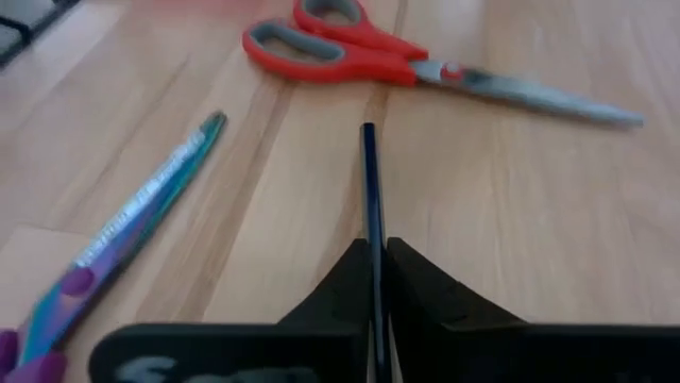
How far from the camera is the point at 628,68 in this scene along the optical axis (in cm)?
16.4

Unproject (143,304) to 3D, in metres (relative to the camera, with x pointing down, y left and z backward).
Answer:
(0.039, 0.069, -0.119)

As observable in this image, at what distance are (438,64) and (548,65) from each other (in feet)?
0.18

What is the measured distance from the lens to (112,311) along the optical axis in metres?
0.12

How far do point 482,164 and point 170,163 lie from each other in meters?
0.13

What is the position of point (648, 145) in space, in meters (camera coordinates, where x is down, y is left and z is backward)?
(-0.020, -0.126, -0.139)

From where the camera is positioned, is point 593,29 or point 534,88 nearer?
point 534,88

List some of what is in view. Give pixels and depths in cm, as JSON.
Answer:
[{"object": "red-handled scissors", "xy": [351, 53], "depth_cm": 17.1}, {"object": "thin dark pen", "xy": [369, 176], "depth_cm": 13.7}]

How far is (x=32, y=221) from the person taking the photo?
142 millimetres

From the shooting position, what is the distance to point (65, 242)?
5.32 inches

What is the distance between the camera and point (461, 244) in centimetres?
12.2

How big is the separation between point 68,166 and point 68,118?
35 mm

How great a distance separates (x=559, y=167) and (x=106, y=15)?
0.29 m

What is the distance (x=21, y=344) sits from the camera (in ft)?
0.35

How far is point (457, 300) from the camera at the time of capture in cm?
6.6

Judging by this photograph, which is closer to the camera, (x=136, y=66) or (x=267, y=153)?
(x=267, y=153)

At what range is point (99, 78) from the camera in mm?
193

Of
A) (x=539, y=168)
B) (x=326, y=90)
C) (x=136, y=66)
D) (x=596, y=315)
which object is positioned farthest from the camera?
(x=136, y=66)
